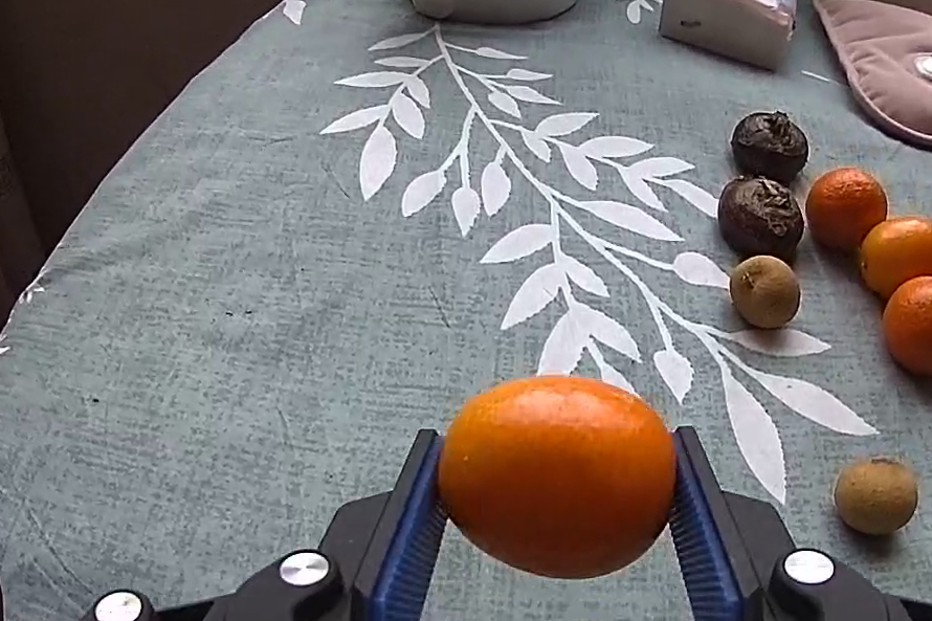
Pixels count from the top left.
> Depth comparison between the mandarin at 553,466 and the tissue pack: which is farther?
the tissue pack
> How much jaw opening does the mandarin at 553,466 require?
39 mm
